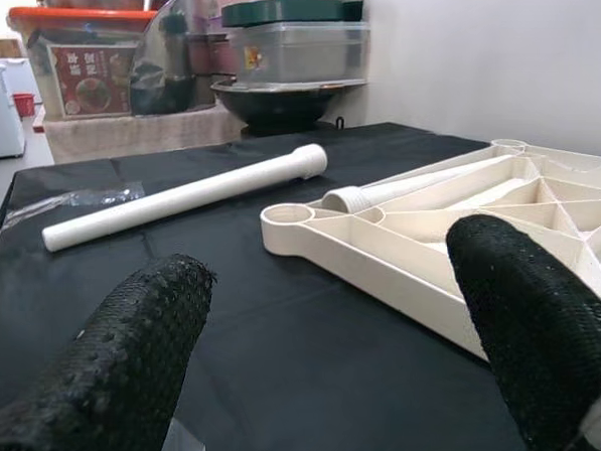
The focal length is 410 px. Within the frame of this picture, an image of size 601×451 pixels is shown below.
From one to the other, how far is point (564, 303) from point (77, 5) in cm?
138.6

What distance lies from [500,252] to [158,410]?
0.071 meters

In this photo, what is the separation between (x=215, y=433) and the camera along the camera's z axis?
23.3 cm

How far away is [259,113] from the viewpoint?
1.052 m

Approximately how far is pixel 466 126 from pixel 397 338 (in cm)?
69.2

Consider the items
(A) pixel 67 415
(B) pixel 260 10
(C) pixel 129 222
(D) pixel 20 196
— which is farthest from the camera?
(B) pixel 260 10

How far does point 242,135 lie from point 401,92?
1.358 ft

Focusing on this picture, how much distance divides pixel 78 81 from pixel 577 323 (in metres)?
1.328

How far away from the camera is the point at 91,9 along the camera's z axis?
1.129 m

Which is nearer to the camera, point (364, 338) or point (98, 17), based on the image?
point (364, 338)

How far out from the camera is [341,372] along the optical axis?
274 mm

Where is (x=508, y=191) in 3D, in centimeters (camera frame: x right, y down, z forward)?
(25.8, -4.2, 50.3)

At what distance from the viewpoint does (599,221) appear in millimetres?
447

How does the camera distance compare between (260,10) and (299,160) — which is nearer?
(299,160)

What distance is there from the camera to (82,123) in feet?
3.758

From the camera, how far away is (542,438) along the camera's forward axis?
6.8cm

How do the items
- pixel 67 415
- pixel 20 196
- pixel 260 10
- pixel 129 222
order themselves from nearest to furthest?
pixel 67 415
pixel 129 222
pixel 20 196
pixel 260 10

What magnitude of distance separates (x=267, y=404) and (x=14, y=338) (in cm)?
20.7

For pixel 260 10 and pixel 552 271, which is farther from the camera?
pixel 260 10

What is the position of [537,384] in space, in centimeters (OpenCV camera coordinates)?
(4.0, 2.7, 6.9)

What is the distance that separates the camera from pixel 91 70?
3.755ft

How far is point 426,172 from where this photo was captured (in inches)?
22.22

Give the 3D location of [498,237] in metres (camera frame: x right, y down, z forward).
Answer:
(0.042, 0.002, 0.086)
